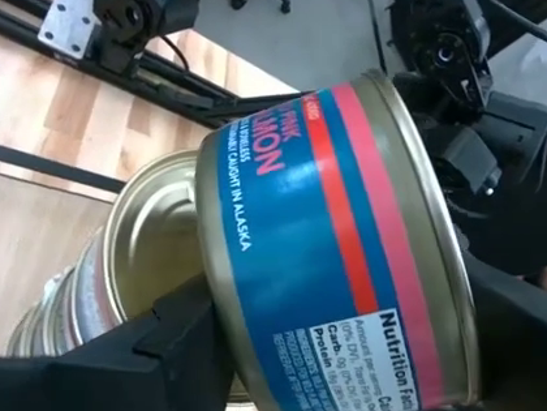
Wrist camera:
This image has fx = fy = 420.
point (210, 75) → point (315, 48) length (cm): 220
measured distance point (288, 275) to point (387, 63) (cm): 347
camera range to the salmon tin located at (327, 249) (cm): 7
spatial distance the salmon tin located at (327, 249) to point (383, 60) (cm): 337
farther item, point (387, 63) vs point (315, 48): point (387, 63)
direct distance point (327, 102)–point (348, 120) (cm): 1
